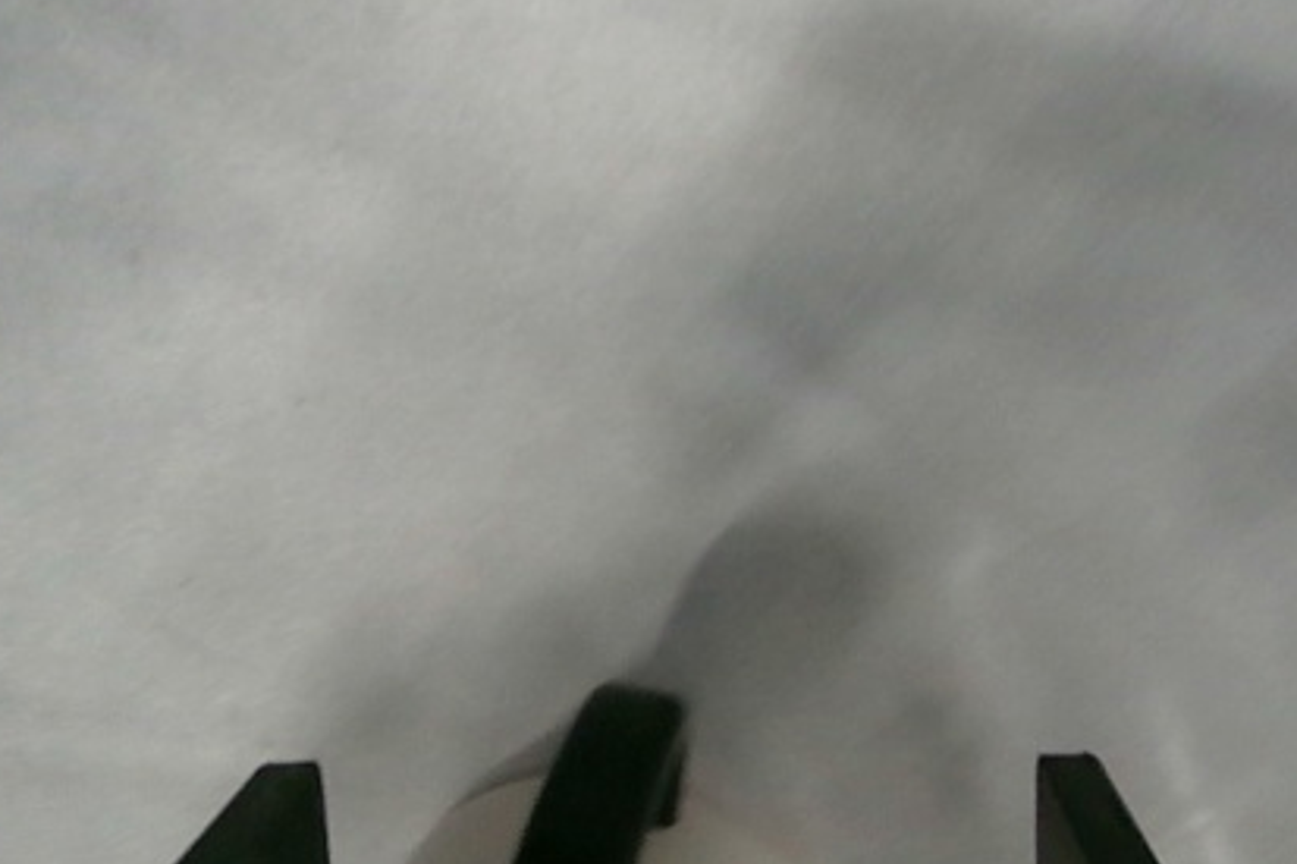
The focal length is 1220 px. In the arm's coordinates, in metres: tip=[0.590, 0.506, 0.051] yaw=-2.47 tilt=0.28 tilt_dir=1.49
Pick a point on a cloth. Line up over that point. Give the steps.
Cloth: at (956, 171)
Spot straight below the gripper: (761, 571)
Gap right in the image ≈ 0.031 m
Gap up in the image ≈ 0.073 m
Image right, in the arm's axes = (cos(yaw), sin(yaw)) = (cos(-2.47), sin(-2.47)) = (-0.783, -0.622)
Image up, in the arm's axes = (-sin(yaw), cos(yaw)) = (0.622, -0.783)
Move = gap right × image right + gap up × image up = 0.031 × (-0.783, -0.622) + 0.073 × (0.622, -0.783) = (0.021, -0.076) m
Goal = tip + move = (0.590, 0.506) + (0.021, -0.076) = (0.611, 0.430) m
Distance to move = √(0.021² + (-0.076)²) = 0.079 m
Already lined up (within 0.02 m)? 0.079 ≥ 0.02, so no
